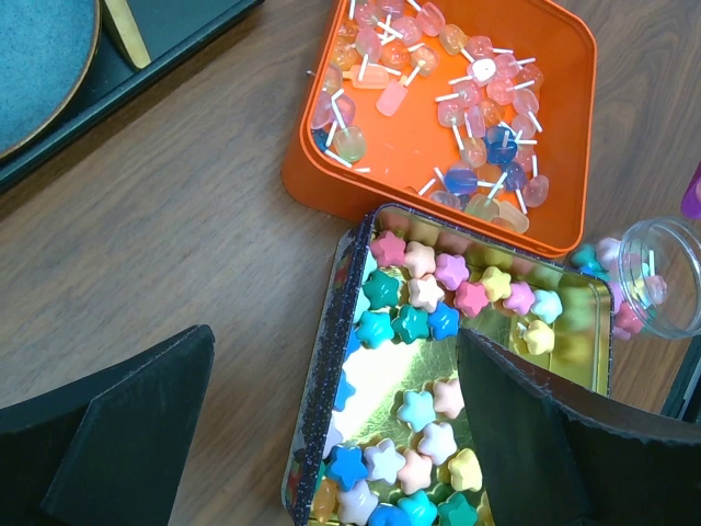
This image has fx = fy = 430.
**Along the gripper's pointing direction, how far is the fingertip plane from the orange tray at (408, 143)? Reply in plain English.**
Still 0.18 m.

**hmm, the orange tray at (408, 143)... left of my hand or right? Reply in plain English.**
I'm going with right.

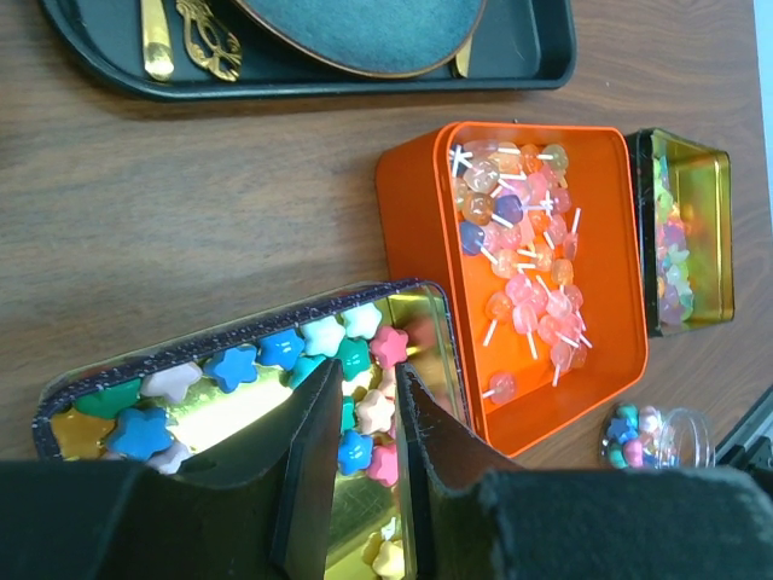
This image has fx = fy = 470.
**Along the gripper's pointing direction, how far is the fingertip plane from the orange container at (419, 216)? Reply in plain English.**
Still 0.12 m.

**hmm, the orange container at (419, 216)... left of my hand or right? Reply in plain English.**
I'm going with right.

